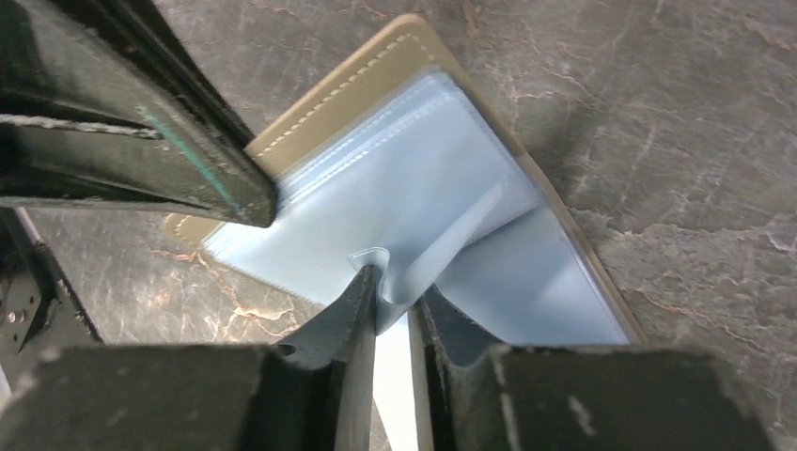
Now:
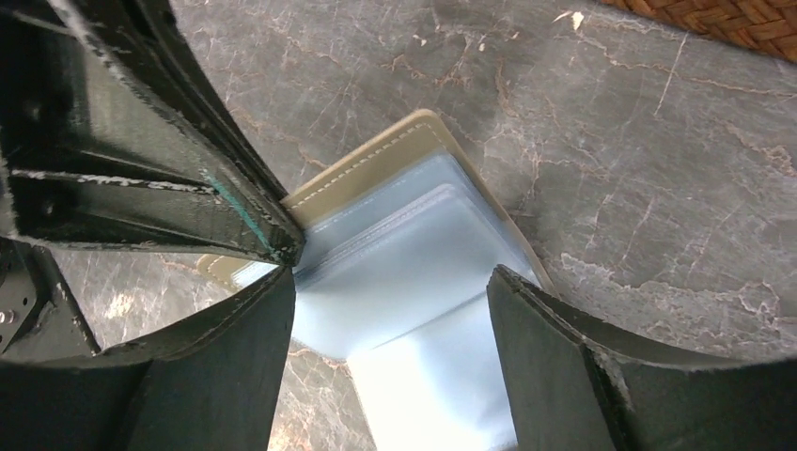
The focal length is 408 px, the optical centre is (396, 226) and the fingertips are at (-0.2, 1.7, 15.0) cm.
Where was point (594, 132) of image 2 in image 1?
[580, 54]
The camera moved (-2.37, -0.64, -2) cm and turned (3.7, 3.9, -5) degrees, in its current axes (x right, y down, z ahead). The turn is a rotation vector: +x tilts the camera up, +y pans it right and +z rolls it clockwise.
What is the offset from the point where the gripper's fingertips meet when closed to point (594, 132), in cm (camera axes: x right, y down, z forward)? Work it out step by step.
Match in image 1: (580, 54)
Lens distortion: small
With the camera's turn undone = (580, 54) rotated by (-3.7, -3.9, 5) degrees = (556, 103)
Shift in x = 556 - 594 = -38 px
Pixels from centre = 556 - 396 = 160 px
Depth = (focal length * move right - pixels from centre * move ahead) / shift = (408 * (-2.37) - 160 * (-2)) / (-38) = (-966.96 - (-320)) / (-38) = -646.96 / (-38) = 17.0 cm
Right of the camera = (x - centre x) * depth / focal length = (594 - 396) * 17.0 / 408 = 8.2 cm
Down from the camera = (y - centre y) * depth / focal length = (132 - 226) * 17.0 / 408 = -3.9 cm
Offset = (right, down, depth) - fingertips = (8.2, -3.9, 17.0) - (-0.2, 1.7, 15.0) = (8.4, -5.6, 2.0) cm
Is that point where the fingertips would close? no
